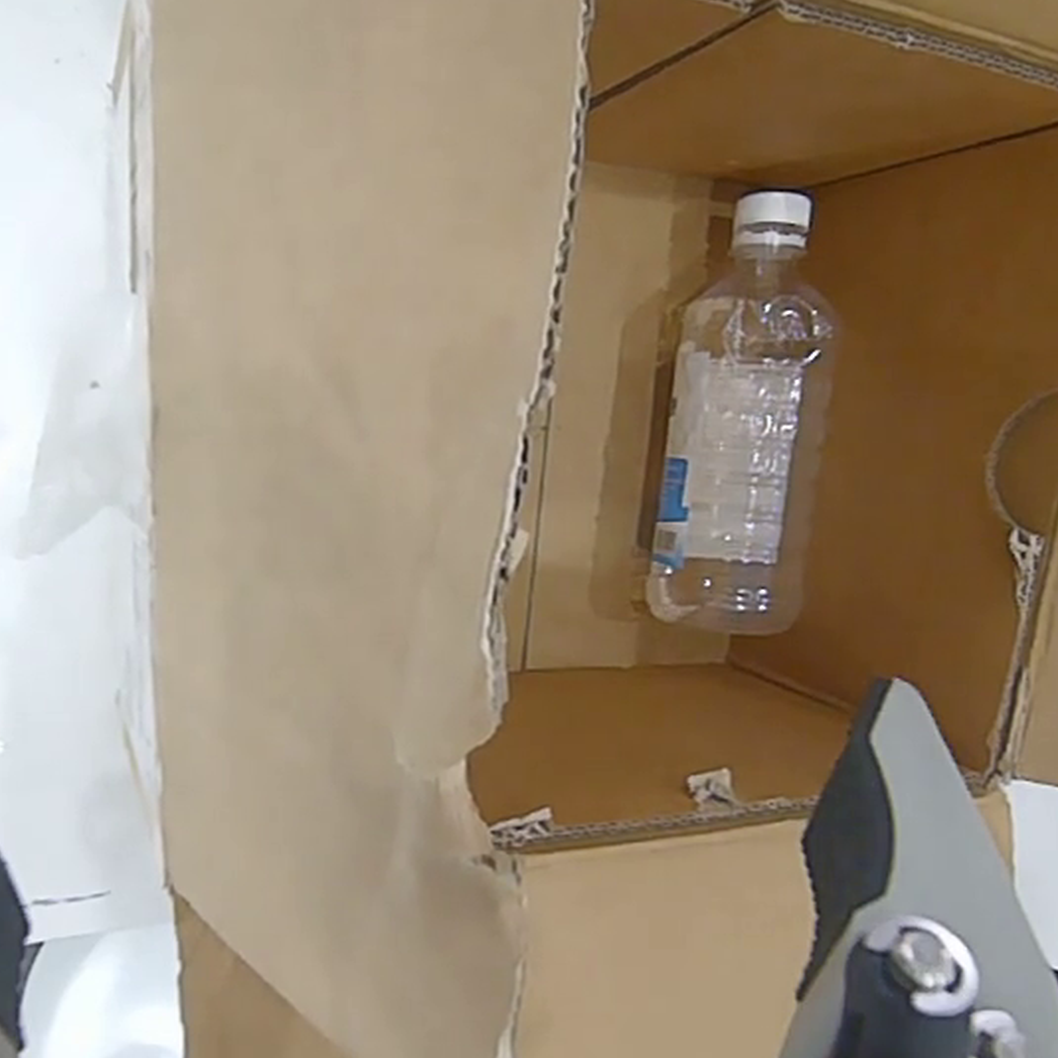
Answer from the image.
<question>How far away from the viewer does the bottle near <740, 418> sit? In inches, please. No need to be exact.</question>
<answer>15 in.</answer>
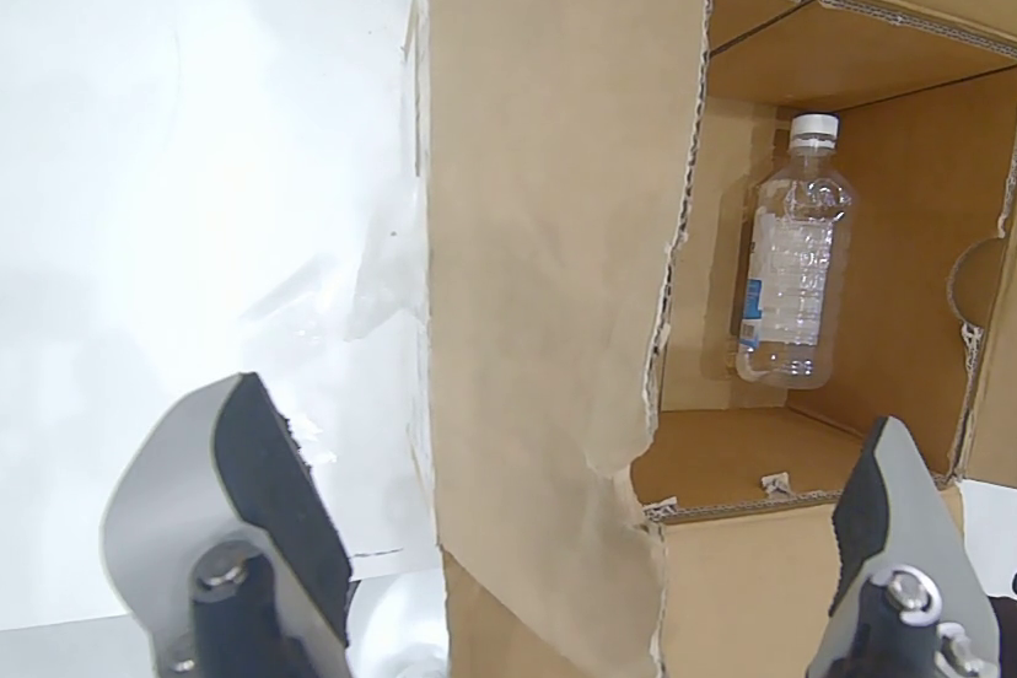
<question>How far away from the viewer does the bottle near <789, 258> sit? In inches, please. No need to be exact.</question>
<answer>15 in.</answer>
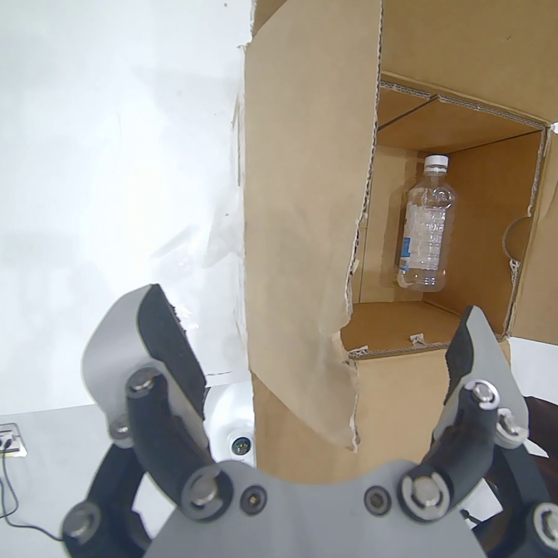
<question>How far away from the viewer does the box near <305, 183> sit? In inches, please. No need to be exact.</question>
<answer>6 in.</answer>
